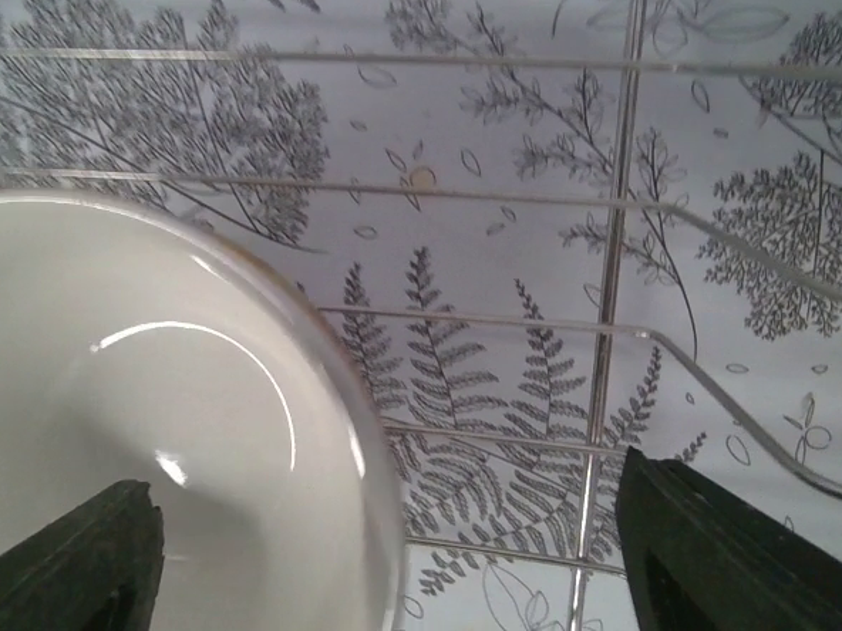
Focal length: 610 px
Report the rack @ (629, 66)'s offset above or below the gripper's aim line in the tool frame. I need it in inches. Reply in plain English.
Nudge it 2.3 inches up.
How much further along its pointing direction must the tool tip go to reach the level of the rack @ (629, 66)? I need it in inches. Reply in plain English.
About 4.1 inches, forward only.
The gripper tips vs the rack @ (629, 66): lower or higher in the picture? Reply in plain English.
In the picture, the gripper tips appear lower than the rack @ (629, 66).
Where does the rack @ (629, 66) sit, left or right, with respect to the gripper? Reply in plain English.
Right, as far as I can tell.
